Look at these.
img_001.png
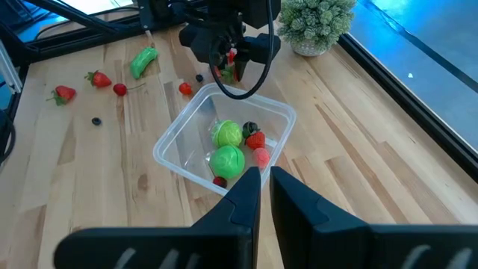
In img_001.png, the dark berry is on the left.
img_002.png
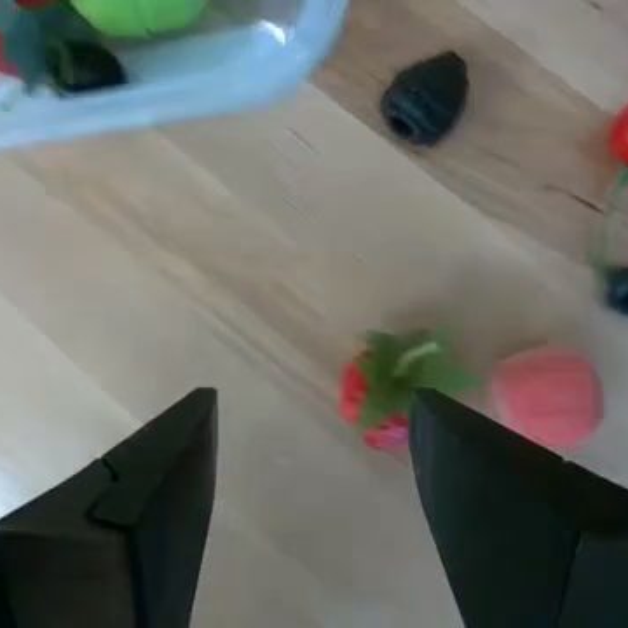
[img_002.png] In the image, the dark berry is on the right.
